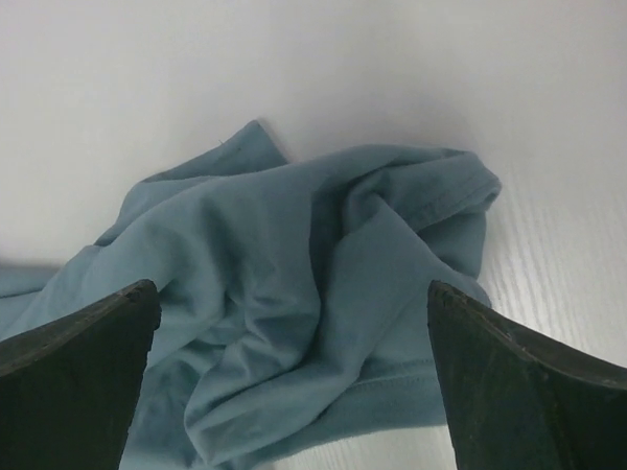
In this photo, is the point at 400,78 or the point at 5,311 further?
the point at 5,311

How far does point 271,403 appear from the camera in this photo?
0.216 metres

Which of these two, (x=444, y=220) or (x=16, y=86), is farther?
(x=16, y=86)

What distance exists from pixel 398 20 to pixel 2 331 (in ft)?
0.971

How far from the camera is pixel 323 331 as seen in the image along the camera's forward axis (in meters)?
0.215

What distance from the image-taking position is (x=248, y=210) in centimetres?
20.1

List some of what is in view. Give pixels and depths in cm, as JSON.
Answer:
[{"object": "bunched teal cloth", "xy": [285, 294], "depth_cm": 20.5}]

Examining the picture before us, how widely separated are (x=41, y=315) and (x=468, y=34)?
0.277 metres

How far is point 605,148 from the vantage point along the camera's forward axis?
0.659 ft

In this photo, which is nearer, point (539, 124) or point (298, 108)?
point (539, 124)

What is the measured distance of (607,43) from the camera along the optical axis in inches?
7.83

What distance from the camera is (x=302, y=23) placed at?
0.763 feet

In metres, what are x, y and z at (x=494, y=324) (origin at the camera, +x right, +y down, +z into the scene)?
(0.041, 0.020, 0.102)

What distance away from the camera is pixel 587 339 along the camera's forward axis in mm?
207

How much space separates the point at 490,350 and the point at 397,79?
6.39 inches

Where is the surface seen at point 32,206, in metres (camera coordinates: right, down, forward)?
(-0.180, -0.018, 0.283)

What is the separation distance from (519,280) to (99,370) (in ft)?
0.601

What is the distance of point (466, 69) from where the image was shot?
0.701 ft
